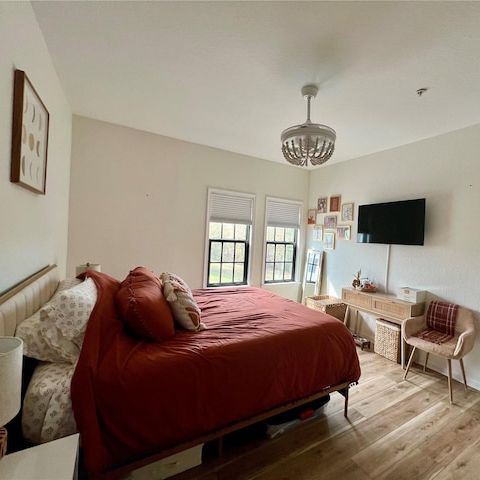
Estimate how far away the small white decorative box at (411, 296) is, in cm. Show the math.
Edge pixels: (396, 292), (425, 297)
Physical span ≈ 34.8 cm
Span in pixels = √((425 − 396)² + (297 − 292)²) = 29 px
Focal length ≈ 260 px
Distance from the camera = focal length × physical span ÷ span in pixels = 260 × 34.8 ÷ 29 = 312.0 cm
